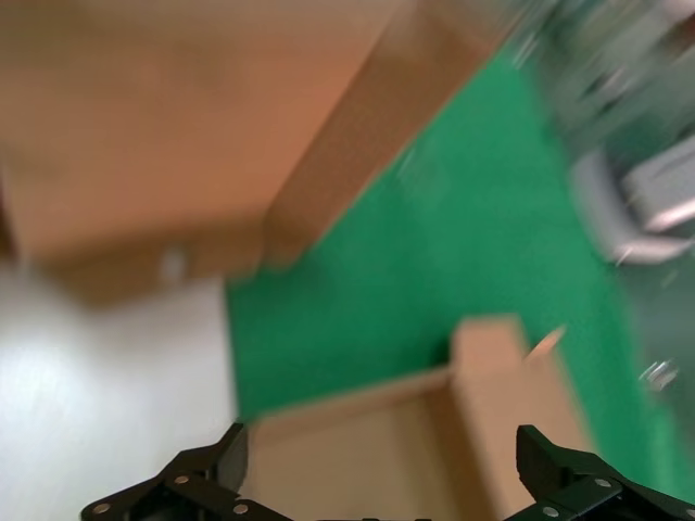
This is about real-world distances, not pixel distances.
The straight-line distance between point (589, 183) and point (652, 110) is 2.426 meters.
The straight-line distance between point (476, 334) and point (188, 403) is 0.270 meters.
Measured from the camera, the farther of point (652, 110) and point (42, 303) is point (652, 110).
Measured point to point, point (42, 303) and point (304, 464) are 0.215 meters apart.
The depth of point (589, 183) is 2.126 meters.
